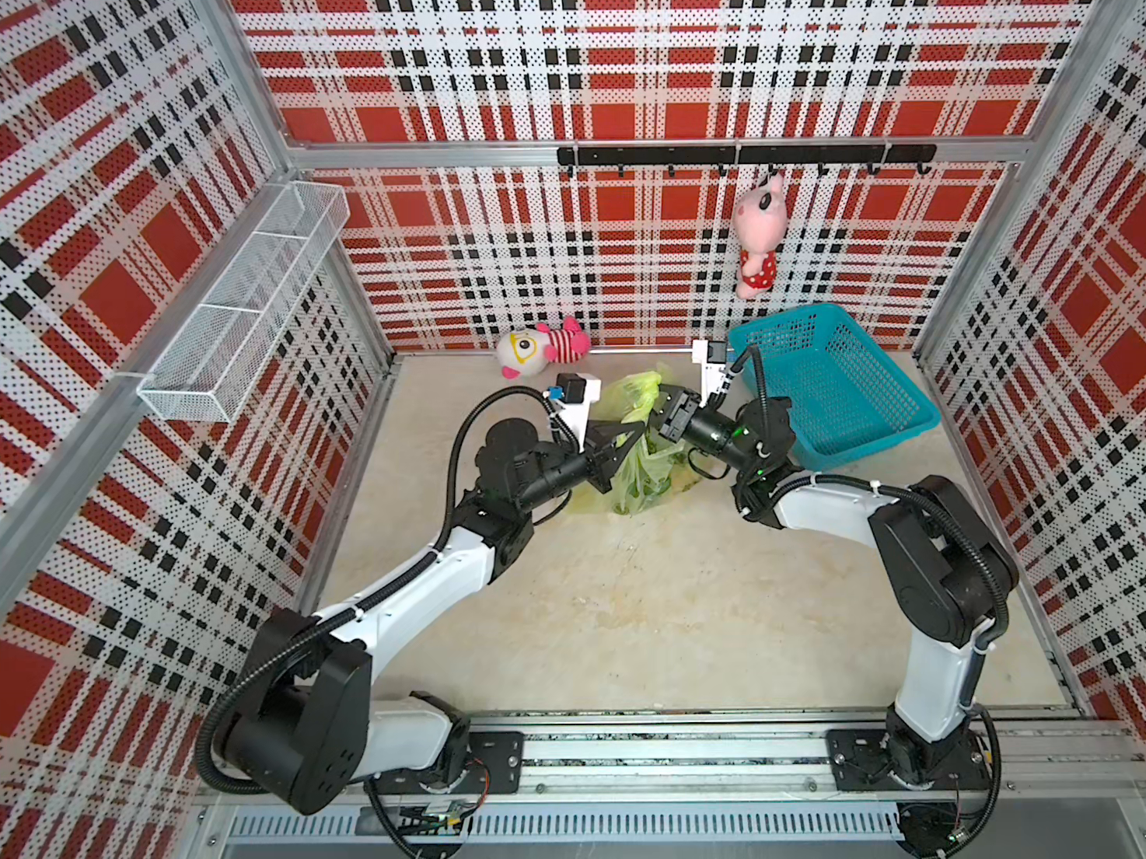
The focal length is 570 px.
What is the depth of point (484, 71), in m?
0.836
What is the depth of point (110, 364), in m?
0.624
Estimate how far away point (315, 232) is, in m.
0.824
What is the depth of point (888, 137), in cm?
90.7
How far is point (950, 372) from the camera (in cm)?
119.1
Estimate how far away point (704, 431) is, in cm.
75.7
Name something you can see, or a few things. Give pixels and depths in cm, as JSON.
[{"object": "black hook rail", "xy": [819, 156], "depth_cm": 89.4}, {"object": "white wire mesh shelf", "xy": [205, 375], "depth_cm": 69.5}, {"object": "pink hanging plush toy", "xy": [758, 216], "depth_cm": 92.3}]
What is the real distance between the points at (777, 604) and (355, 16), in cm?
104.4
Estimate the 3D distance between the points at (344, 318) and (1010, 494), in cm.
128.7
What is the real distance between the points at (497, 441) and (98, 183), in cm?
50.7
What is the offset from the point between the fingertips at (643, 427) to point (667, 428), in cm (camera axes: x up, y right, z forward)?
0.0, 3.1, -1.8
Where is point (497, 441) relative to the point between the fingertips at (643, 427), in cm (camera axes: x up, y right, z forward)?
-0.9, -16.1, -14.5
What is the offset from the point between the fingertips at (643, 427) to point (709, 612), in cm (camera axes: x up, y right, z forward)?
-29.1, 10.6, 12.5
